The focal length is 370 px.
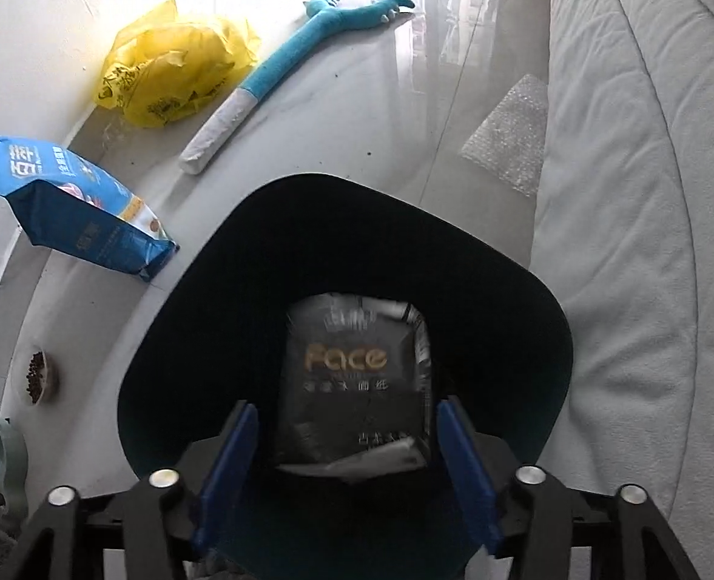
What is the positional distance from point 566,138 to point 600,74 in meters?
0.07

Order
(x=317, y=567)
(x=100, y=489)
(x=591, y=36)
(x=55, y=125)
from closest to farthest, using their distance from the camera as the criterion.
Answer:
(x=317, y=567) < (x=591, y=36) < (x=100, y=489) < (x=55, y=125)

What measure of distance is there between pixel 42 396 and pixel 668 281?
0.83 m

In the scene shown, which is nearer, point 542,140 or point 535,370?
point 535,370

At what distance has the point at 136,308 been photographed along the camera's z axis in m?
0.53

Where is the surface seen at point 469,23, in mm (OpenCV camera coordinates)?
(261, -615, 671)

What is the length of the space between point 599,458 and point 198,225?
600 mm

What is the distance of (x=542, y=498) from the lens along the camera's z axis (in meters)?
0.06

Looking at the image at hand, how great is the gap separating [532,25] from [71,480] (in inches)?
53.72

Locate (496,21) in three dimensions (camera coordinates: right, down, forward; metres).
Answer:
(0.333, -0.639, 0.669)

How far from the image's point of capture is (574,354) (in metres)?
0.16

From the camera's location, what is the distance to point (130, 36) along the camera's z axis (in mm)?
518

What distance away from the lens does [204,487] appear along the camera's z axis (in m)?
0.07

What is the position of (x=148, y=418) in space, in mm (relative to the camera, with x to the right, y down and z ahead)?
(-134, 82, 202)

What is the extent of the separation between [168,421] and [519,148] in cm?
60.3

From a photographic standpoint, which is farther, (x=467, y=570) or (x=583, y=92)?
(x=583, y=92)

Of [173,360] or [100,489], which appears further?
[100,489]

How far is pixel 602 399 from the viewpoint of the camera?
0.12 m

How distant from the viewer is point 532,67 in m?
0.61

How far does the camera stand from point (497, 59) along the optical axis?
620 mm

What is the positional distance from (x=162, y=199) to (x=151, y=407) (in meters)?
0.50

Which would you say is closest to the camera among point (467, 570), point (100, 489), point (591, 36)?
point (467, 570)

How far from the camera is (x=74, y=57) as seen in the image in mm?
483
